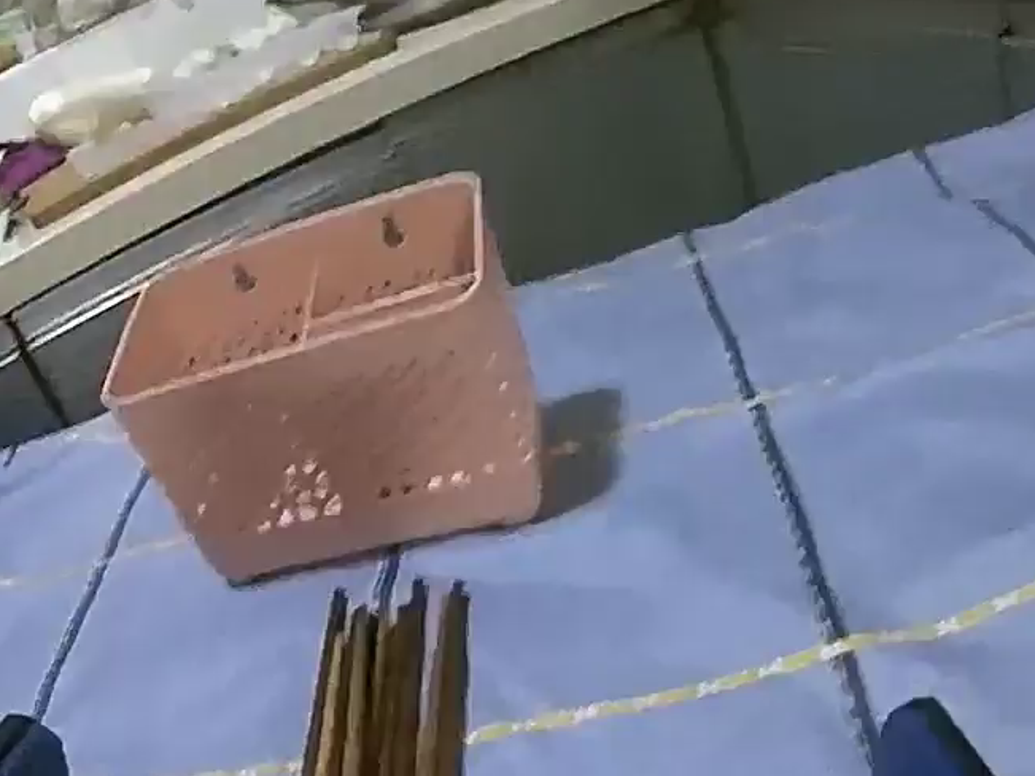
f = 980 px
To move the pink perforated utensil basket at (326, 387) toward the frame edge it is already nearest, should the wrist yaw right or left?

Right

Which side of the photo is the pink perforated utensil basket at (326, 387) not on, left or right?

Right

